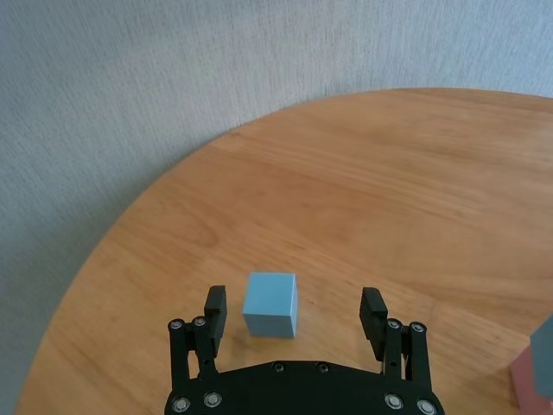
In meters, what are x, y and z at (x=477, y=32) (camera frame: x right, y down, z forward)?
(0.315, -0.274, 0.516)

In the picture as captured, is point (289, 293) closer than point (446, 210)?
Yes

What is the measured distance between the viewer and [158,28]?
309mm

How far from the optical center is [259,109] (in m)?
0.412

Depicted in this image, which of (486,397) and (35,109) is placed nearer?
(486,397)

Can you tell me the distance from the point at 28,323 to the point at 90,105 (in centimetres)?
30.3

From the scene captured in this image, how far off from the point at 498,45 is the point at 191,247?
1.985 ft

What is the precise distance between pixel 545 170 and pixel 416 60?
26.8 centimetres

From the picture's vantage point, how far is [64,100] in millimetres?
307

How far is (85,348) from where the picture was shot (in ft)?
0.753

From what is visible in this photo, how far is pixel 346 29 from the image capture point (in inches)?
15.91

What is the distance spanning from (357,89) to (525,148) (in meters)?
0.222

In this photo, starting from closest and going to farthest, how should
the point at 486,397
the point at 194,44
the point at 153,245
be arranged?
the point at 486,397
the point at 153,245
the point at 194,44

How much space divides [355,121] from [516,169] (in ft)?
0.538

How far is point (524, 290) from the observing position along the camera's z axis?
22.2cm

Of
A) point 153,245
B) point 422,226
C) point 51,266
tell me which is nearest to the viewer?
point 422,226

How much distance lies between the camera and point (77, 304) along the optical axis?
0.256 meters

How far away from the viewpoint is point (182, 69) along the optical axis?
34.1 centimetres

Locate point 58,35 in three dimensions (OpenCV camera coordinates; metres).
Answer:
(-0.177, -0.145, 0.277)

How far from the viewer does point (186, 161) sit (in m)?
0.373

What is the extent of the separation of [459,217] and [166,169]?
308 millimetres

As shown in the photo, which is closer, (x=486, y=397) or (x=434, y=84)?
(x=486, y=397)

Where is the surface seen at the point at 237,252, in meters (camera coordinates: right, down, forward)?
(-0.029, 0.033, 0.274)
